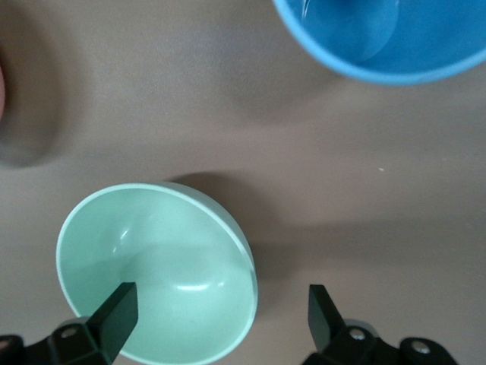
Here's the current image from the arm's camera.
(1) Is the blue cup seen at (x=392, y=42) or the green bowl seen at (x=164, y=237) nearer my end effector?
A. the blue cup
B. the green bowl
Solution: B. the green bowl
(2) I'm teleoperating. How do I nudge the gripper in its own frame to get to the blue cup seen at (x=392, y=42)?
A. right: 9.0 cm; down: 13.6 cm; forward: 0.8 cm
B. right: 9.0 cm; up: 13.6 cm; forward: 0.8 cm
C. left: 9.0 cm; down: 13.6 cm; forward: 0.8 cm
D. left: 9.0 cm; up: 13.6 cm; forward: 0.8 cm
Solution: B. right: 9.0 cm; up: 13.6 cm; forward: 0.8 cm
